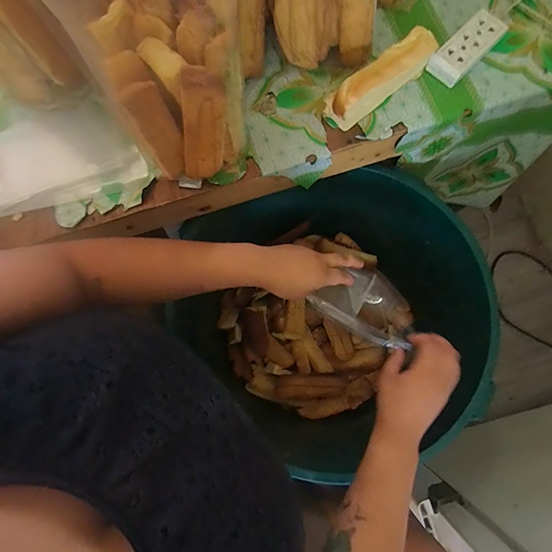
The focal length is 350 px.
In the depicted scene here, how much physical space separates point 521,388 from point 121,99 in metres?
1.112

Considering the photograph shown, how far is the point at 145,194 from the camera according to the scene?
16.28 inches

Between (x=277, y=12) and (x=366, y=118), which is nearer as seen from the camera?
(x=277, y=12)

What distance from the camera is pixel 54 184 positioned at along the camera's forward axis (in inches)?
16.49

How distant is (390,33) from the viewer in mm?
475

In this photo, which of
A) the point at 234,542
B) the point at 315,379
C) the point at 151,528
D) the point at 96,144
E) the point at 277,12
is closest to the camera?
the point at 151,528

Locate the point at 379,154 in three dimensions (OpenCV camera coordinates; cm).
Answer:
(14.1, -16.6, 47.4)

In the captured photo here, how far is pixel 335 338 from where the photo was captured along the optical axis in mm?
699

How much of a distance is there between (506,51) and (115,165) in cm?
51.7

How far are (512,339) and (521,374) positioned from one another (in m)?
0.096

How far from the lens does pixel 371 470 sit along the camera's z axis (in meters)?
0.353

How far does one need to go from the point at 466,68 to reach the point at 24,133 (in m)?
0.559

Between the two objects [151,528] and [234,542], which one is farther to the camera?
[234,542]

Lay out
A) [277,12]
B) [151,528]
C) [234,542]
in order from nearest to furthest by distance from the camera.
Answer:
1. [151,528]
2. [234,542]
3. [277,12]

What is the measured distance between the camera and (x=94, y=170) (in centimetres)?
42.3

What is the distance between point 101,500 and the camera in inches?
6.48

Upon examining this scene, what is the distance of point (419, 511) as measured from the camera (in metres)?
0.606

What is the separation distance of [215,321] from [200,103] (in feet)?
1.572

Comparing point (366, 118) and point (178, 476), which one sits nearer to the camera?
point (178, 476)

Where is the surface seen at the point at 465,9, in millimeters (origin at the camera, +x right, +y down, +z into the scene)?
(257, -362, 472)

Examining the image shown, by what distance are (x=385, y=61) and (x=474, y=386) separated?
1.378ft

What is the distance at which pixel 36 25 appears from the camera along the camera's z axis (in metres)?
0.364

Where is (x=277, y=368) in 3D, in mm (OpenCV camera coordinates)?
(2, 179, 675)
